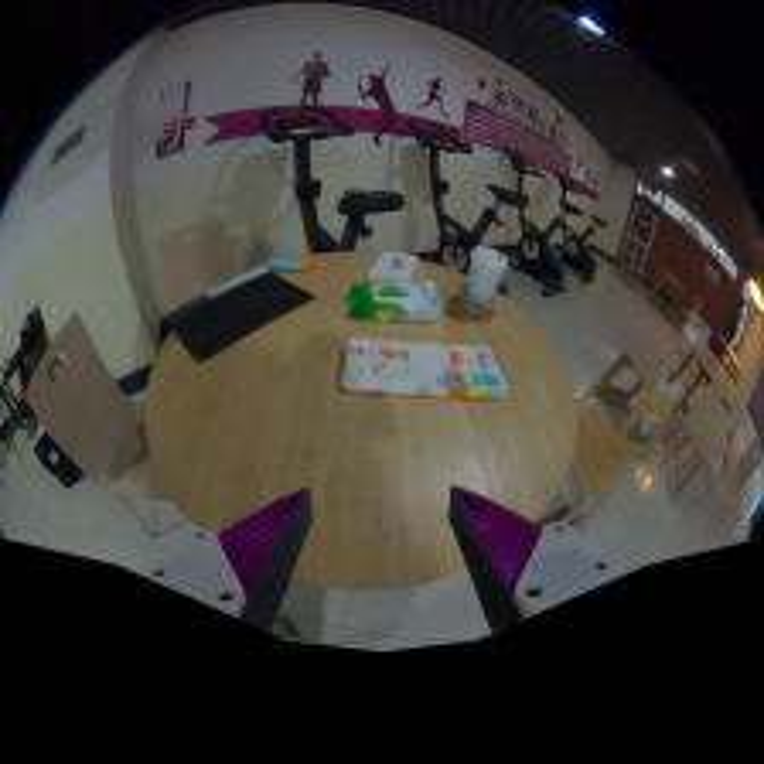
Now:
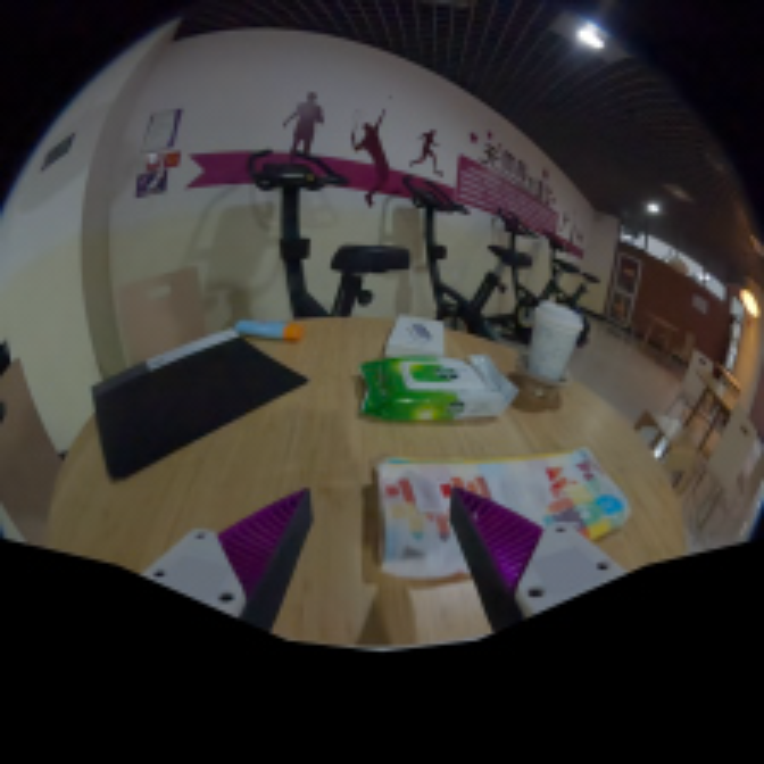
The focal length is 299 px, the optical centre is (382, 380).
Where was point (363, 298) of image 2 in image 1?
[364, 233]
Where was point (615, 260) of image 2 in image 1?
[631, 209]
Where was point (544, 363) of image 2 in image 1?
[476, 289]
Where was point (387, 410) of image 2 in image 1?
[360, 314]
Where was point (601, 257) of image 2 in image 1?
[617, 203]
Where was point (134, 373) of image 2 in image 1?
[197, 302]
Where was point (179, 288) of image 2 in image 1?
[209, 232]
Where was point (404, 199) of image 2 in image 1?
[410, 139]
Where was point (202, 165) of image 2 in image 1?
[217, 124]
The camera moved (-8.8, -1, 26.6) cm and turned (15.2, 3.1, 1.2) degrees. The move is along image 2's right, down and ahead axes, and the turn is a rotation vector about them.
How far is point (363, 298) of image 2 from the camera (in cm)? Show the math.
In image 1: (364, 233)
Lens distortion: too large to triangulate
Estimated depth ≈ 110.8 cm
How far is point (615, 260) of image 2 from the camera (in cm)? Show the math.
In image 1: (631, 209)
Lens distortion: too large to triangulate
Estimated depth ≈ 529.5 cm
